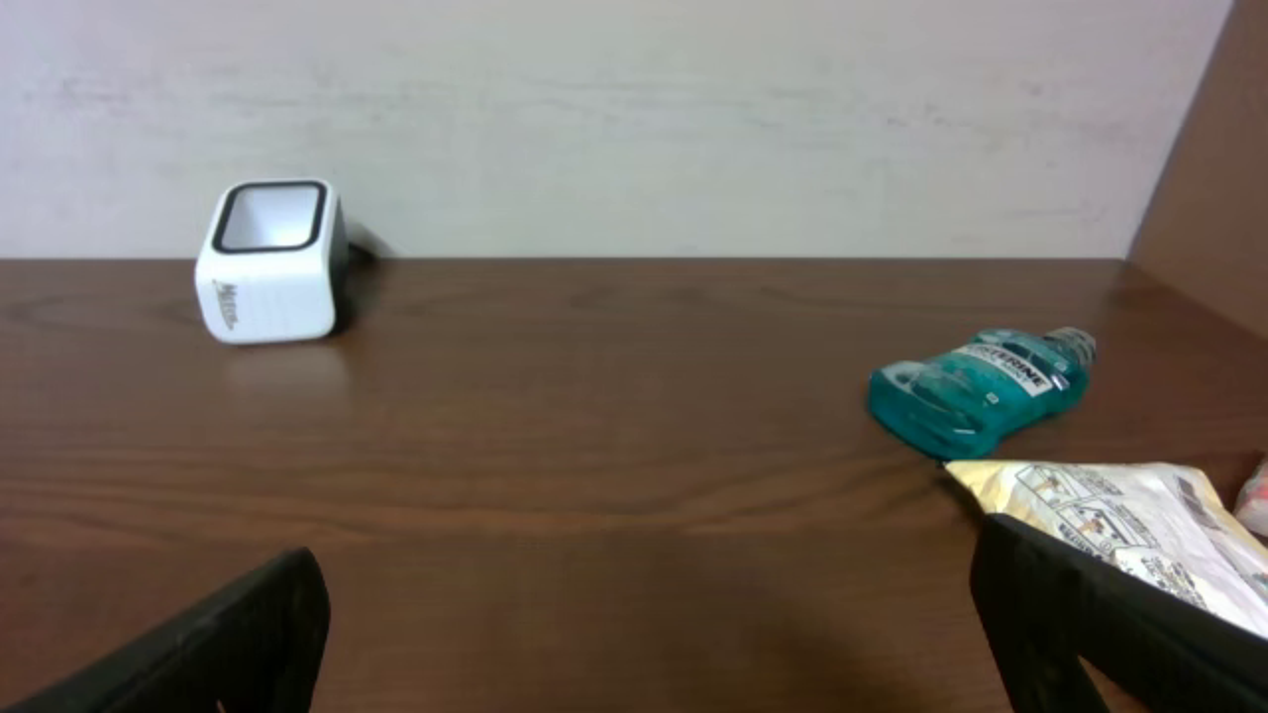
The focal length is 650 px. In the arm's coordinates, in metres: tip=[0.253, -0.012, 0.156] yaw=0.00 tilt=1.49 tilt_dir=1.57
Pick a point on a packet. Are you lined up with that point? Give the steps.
Packet: pixel (1142, 515)
Spot straight below the gripper: below the picture
Offset right in the picture ≈ 0.218 m
Offset up in the picture ≈ 0.137 m
Picture right, in the arm's axes = (cos(yaw), sin(yaw)) = (cos(0.00), sin(0.00)) = (1.000, 0.000)
Picture up, in the arm's axes = (-sin(yaw), cos(yaw)) = (0.000, 1.000)
Move = offset right × picture right + offset up × picture up = 0.218 × (1.000, 0.000) + 0.137 × (0.000, 1.000) = (0.218, 0.137) m
New position = tip + move = (0.253, -0.012) + (0.218, 0.137) = (0.471, 0.125) m
Length of the move = √(0.218² + 0.137²) = 0.257 m
Lined up (within 0.02 m)? 0.257 ≥ 0.02, so no
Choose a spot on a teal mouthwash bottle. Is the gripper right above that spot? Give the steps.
Teal mouthwash bottle: pixel (953, 403)
Spot straight below the gripper: below the picture
Offset right in the picture ≈ 0.188 m
Offset up in the picture ≈ 0.242 m
Picture right, in the arm's axes = (cos(yaw), sin(yaw)) = (cos(0.00), sin(0.00)) = (1.000, 0.000)
Picture up, in the arm's axes = (-sin(yaw), cos(yaw)) = (0.000, 1.000)
Move = offset right × picture right + offset up × picture up = 0.188 × (1.000, 0.000) + 0.242 × (0.000, 1.000) = (0.188, 0.242) m
New position = tip + move = (0.253, -0.012) + (0.188, 0.242) = (0.441, 0.230) m
Length of the move = √(0.188² + 0.242²) = 0.306 m
Lined up (within 0.02 m)? 0.306 ≥ 0.02, so no
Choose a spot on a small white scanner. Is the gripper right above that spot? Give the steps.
Small white scanner: pixel (274, 248)
Spot straight below the gripper: below the picture
Offset right in the picture ≈ -0.245 m
Offset up in the picture ≈ 0.352 m
Picture right, in the arm's axes = (cos(yaw), sin(yaw)) = (cos(0.00), sin(0.00)) = (1.000, 0.000)
Picture up, in the arm's axes = (-sin(yaw), cos(yaw)) = (0.000, 1.000)
Move = offset right × picture right + offset up × picture up = -0.245 × (1.000, 0.000) + 0.352 × (0.000, 1.000) = (-0.245, 0.352) m
New position = tip + move = (0.253, -0.012) + (-0.245, 0.352) = (0.008, 0.340) m
Length of the move = √((-0.245)² + 0.352²) = 0.429 m
Lined up (within 0.02 m)? 0.429 ≥ 0.02, so no
